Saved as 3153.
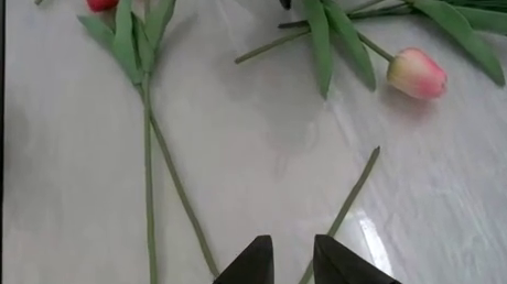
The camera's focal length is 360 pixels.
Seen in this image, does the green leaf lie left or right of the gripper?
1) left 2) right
2

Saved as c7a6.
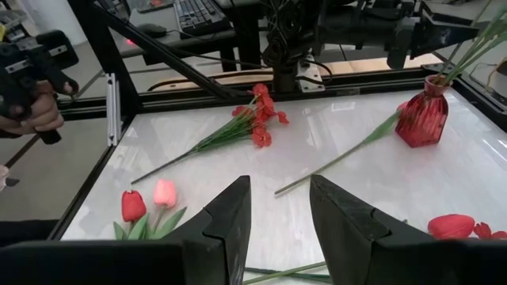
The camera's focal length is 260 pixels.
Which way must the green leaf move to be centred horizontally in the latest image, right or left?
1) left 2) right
2

